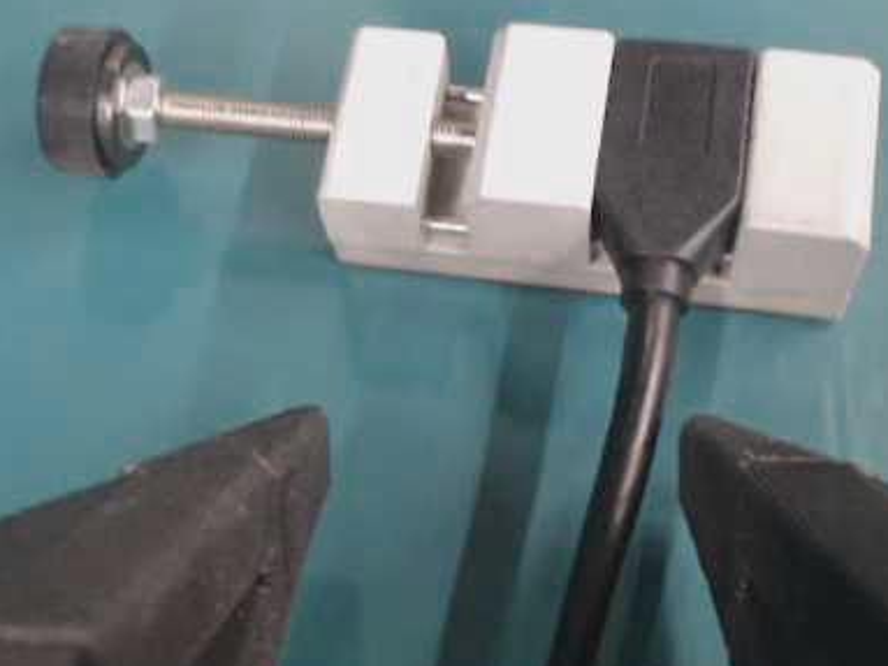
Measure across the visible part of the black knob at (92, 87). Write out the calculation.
Actual span ≈ 1.8 cm
Opposite edges: (85, 173), (97, 27)
Span in pixels = √((97 - 85)² + (173 - 27)²) = 146 px
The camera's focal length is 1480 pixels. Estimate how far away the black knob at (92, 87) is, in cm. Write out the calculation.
Depth = focal length · actual span / span in pixels = 1480 · 1.8 / 146 = 18.2 cm
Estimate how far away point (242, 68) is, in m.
0.209
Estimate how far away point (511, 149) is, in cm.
17.4
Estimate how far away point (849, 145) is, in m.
0.171
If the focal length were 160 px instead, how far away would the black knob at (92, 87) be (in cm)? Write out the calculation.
Depth = focal length · actual span / span in pixels = 160 · 1.8 / 146 = 2.0 cm
